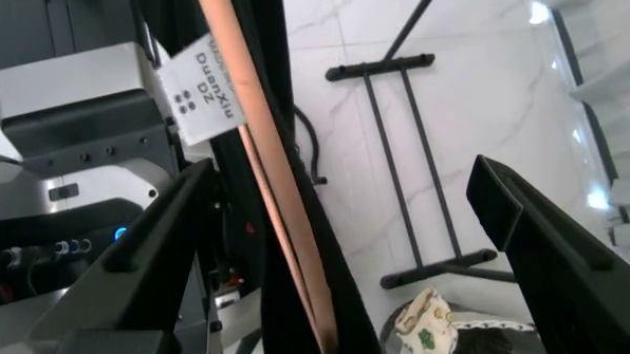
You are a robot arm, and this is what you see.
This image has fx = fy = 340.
Which is closer to where the photo was taken from, the point at 383,98 or the point at 143,93? the point at 143,93
Camera-wise, the point at 399,209 or the point at 544,32, which is closer? the point at 399,209
What's the range from the camera to the point at 422,23? 128.0 cm
Work out how far the point at 130,57 is from the camera's viewpoint. 34.3 cm
Distance of the point at 480,142 from camera < 60 cm? no
